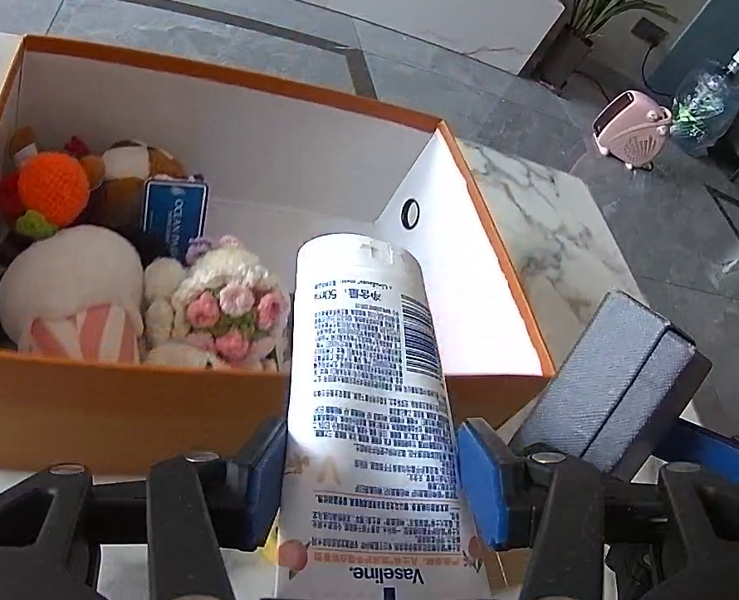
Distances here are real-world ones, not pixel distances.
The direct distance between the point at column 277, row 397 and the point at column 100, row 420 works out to 7.7 centimetres.
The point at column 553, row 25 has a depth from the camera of 192.5 centimetres.
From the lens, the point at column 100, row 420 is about 23.9 centimetres away.
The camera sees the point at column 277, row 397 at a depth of 25.5 centimetres.
